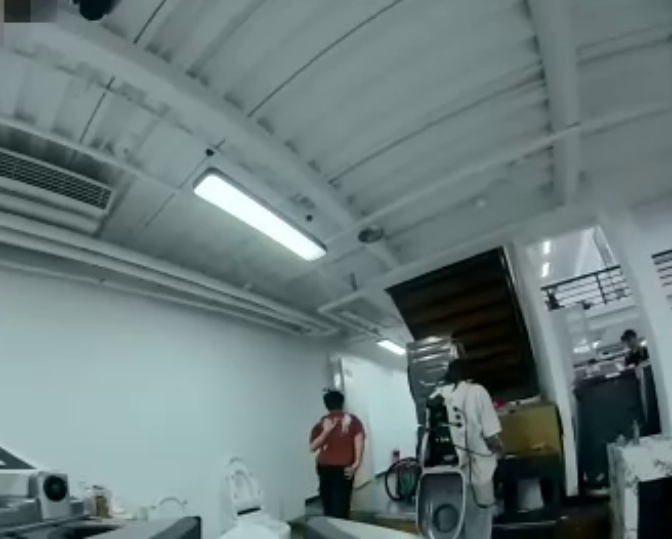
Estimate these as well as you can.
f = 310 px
Q1. The spot at pixel (250, 449) is how far from the camera?
[A] 0.82 metres [B] 2.62 metres [C] 0.46 metres [D] 1.46 metres
A1. [B] 2.62 metres

Q2. Tell me if the spot at pixel (142, 326) is beyond 4 metres from the camera.
[A] Yes [B] No
A2. [B] No

Q3. depth check: the spot at pixel (351, 228) vs the spot at pixel (304, 371), which is farther
[A] the spot at pixel (304, 371) [B] the spot at pixel (351, 228)
A3. [A] the spot at pixel (304, 371)

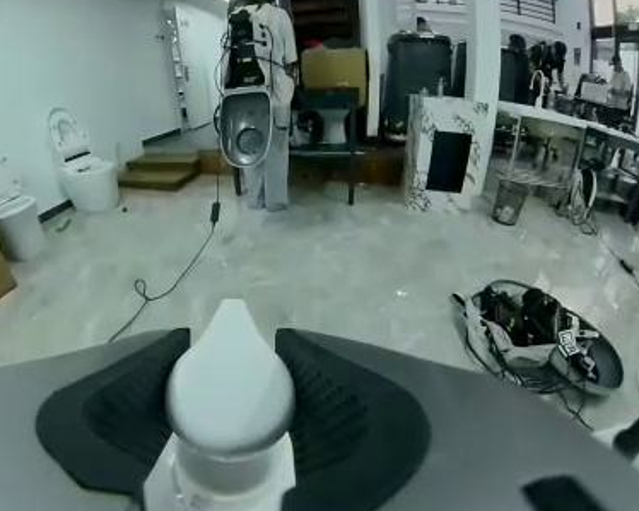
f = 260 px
Q4. The spot at pixel (445, 134) is how far from the camera?
[A] 0.77 metres [B] 1.62 metres
A4. [B] 1.62 metres

Q5. Tell me if the spot at pixel (416, 216) is beyond 0.83 metres from the camera.
[A] Yes [B] No
A5. [A] Yes

Q6. depth check: the spot at pixel (441, 340) vs the spot at pixel (140, 40), which is farther
[A] the spot at pixel (441, 340) [B] the spot at pixel (140, 40)
A6. [B] the spot at pixel (140, 40)

